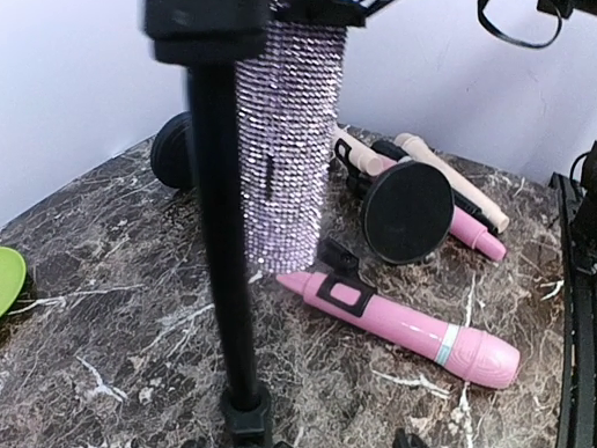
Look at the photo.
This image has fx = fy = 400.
### which one is more distant pixel column 297, row 404 or pixel column 87, row 42
Tell me briefly.
Pixel column 87, row 42 is deeper.

### What's the camera depth reading for pixel column 279, row 360 in inches? Tell me briefly.
Looks like 12.8 in.

### How far from pixel column 279, row 360 is pixel column 297, row 404 in inches? Tell me briefly.
My estimate is 1.8 in.

### Judge whether pixel column 464, row 139 lies more than 60 in away from the camera.
No

### What is the depth value of pixel column 432, row 119 in inches? Tell me briefly.
That's 29.2 in.

### Does pixel column 148, row 183 fall at a range of less than 50 in from the camera?
Yes

### Depth estimate for pixel column 547, row 51, please. Measure in inches. Tell me briefly.
Estimated at 21.9 in.

